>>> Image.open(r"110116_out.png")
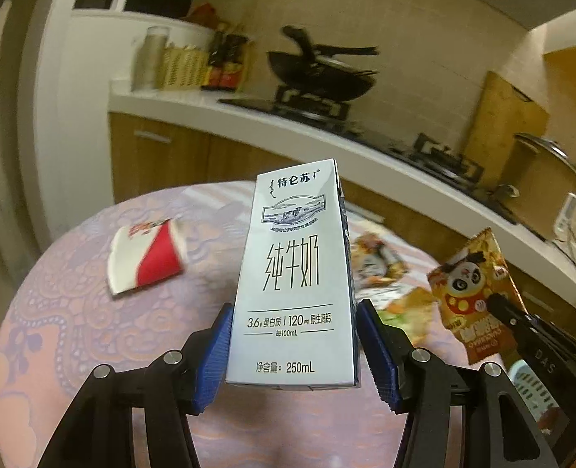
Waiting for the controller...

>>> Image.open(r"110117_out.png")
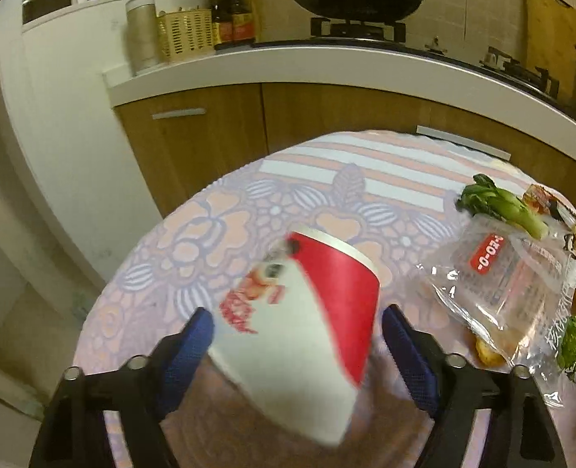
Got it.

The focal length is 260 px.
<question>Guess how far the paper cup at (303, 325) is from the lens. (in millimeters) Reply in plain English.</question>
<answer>I'd estimate 96 mm.</answer>
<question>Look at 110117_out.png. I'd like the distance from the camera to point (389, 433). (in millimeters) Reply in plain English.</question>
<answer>Estimated at 88 mm.</answer>
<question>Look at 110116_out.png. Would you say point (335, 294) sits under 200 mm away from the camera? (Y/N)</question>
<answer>Y.</answer>
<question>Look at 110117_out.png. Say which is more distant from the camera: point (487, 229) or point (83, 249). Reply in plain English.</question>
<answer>Point (83, 249), it's more distant.</answer>
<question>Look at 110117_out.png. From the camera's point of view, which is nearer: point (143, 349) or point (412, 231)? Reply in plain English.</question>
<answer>The nearer one is point (143, 349).</answer>
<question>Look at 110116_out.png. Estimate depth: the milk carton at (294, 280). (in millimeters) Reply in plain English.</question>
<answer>The milk carton at (294, 280) sits about 107 mm away.</answer>
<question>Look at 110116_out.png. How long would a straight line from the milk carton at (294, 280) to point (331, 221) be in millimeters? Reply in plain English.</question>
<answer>33 mm</answer>
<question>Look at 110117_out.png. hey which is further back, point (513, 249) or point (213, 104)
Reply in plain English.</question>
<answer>Looks like point (213, 104).</answer>
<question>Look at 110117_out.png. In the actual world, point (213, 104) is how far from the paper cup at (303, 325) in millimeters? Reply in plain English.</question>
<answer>It comes to 403 mm.</answer>
